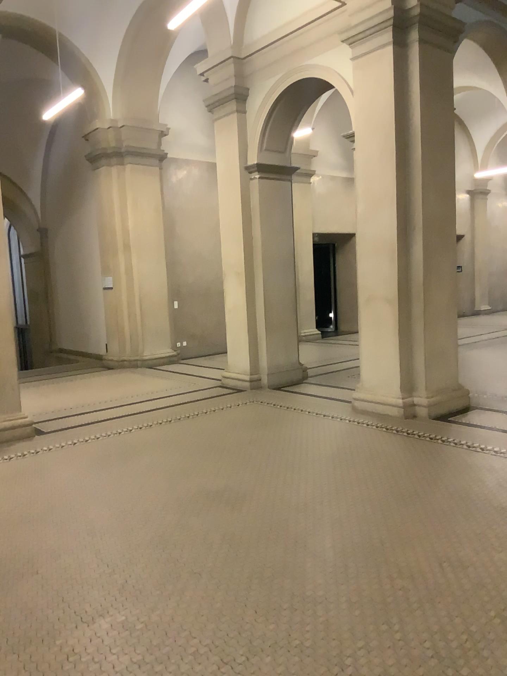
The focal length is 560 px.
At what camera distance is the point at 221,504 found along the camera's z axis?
392cm

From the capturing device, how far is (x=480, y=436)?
5.00 metres

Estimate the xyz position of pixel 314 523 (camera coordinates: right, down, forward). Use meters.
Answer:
(0.39, 1.22, 3.55)

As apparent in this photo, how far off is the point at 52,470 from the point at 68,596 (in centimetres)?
208

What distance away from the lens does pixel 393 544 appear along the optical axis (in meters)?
3.21

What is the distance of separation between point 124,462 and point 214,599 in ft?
7.62

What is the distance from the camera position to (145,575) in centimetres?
303

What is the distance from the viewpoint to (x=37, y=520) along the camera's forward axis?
382cm

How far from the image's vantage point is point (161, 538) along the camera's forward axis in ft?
11.3

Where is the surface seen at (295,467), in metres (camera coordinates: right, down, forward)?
(0.35, 1.12, 4.57)

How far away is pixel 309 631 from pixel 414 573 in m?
0.72

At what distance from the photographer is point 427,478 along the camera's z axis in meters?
4.20

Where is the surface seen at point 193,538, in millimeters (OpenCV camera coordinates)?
(-364, 1272, 3428)

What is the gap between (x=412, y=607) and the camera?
2.61 meters

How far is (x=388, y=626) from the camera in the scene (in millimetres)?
2492
